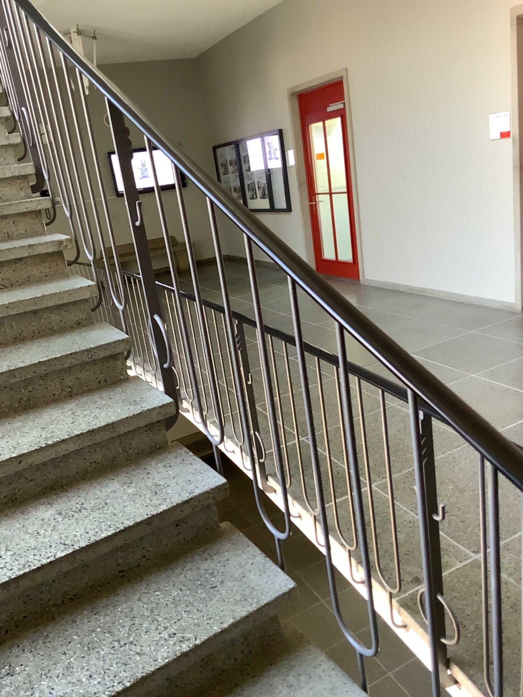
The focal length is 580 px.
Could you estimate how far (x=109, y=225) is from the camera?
1.97 meters

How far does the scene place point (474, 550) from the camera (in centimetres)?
157

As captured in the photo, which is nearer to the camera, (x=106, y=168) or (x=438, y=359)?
(x=106, y=168)

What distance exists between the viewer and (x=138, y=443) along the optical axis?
179 centimetres

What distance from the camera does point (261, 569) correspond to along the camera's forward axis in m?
1.46

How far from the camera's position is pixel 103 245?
2.07 m

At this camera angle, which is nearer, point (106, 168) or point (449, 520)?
point (449, 520)

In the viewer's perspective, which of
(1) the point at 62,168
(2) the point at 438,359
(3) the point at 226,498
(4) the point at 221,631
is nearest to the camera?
(4) the point at 221,631

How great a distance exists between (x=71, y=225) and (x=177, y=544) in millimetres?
1474

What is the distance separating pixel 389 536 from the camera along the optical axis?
200 centimetres

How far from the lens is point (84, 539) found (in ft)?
4.70

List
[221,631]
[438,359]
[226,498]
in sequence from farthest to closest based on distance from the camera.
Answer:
[438,359], [226,498], [221,631]

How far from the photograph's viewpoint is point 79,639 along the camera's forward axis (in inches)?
51.7

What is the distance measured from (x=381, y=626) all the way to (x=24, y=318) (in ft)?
5.98

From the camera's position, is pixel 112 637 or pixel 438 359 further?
pixel 438 359

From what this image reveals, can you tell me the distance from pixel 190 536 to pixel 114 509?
9.0 inches

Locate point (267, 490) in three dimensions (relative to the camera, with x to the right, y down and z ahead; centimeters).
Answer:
(4, 80, 310)

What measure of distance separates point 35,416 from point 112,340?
35cm

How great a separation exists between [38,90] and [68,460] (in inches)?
58.8

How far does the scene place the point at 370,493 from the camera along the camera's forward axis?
6.68 feet

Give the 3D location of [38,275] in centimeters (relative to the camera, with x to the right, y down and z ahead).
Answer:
(-91, -27, 238)

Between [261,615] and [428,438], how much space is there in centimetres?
66

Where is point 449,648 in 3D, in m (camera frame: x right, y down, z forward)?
(0.60, 0.98, 1.84)
